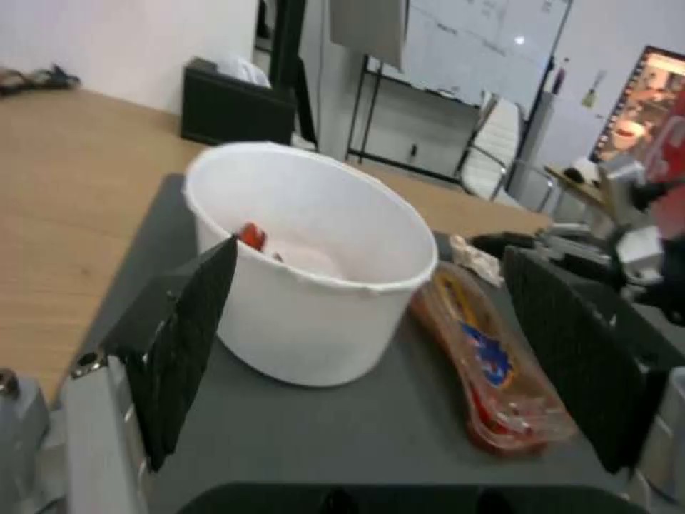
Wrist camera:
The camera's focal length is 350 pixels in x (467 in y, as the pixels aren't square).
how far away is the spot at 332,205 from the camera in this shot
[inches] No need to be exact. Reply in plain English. Seen from the camera, the spot at 332,205 lies at a depth of 17 inches.
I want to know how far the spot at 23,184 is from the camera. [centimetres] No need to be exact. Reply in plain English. The z-distance from the camera to the spot at 23,184 is 38 centimetres.
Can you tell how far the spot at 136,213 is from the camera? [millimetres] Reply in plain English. From the lens, the spot at 136,213 is about 407 millimetres away.
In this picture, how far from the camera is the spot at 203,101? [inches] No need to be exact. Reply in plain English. The spot at 203,101 has a depth from the camera of 24 inches.
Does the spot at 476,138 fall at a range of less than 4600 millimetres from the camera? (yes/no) Yes
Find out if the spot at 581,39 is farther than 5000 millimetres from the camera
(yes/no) No
